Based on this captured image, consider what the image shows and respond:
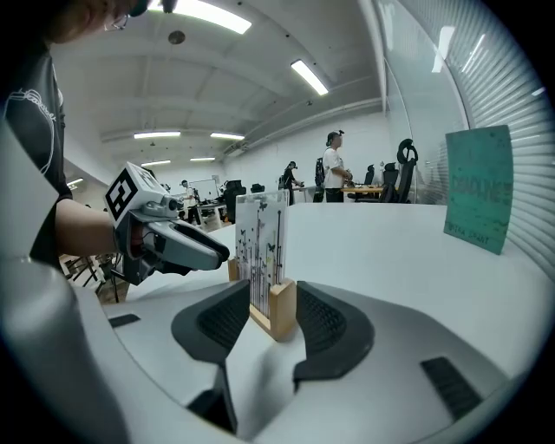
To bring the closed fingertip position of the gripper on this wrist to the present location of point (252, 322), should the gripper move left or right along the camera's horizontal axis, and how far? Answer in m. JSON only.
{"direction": "left", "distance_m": 0.024}

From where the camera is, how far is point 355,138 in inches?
129.80

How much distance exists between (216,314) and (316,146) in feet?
16.39

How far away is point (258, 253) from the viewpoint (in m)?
0.16

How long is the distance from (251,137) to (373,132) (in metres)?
4.66

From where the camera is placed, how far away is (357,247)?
27.8 cm

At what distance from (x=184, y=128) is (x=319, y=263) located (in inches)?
228.61

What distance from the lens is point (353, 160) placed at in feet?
11.64

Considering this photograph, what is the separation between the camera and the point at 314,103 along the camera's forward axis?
3.25 metres

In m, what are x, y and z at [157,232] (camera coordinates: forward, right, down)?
(0.130, -0.147, 0.017)

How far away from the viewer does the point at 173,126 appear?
321.0 centimetres

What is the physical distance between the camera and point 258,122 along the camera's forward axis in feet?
15.14

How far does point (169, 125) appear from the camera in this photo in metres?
3.09

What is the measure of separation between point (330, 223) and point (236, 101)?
471.8cm

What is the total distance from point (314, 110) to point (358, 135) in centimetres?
159.1

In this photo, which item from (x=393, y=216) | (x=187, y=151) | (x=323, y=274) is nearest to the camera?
(x=323, y=274)

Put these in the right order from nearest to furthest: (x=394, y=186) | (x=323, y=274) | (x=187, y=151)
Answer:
(x=323, y=274), (x=394, y=186), (x=187, y=151)

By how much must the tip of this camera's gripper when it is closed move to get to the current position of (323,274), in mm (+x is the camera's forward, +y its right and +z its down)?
(113, 92, 47)

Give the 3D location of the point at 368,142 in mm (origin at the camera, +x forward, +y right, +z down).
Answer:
(3070, 2761, -2277)

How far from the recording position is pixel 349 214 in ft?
1.81

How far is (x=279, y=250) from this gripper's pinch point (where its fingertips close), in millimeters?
37

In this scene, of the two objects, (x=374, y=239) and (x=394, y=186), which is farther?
(x=394, y=186)

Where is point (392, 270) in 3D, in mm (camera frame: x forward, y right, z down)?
(173, 202, 89)

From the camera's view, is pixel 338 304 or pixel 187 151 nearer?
pixel 338 304

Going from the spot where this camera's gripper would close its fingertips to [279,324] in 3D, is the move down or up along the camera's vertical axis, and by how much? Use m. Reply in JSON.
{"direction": "down", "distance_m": 0.063}

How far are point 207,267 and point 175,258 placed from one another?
43 millimetres

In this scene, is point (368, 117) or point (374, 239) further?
point (368, 117)
